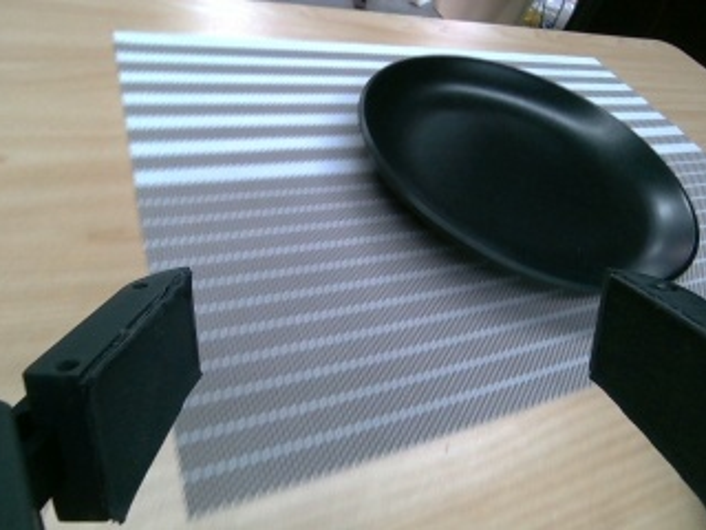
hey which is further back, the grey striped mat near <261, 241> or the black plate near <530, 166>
the black plate

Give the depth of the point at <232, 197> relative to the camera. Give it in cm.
24.3 cm

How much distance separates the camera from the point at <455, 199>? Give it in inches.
10.9 in

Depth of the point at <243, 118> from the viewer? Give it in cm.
28.6 cm

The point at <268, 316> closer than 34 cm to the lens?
yes

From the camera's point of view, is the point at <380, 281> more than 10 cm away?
yes

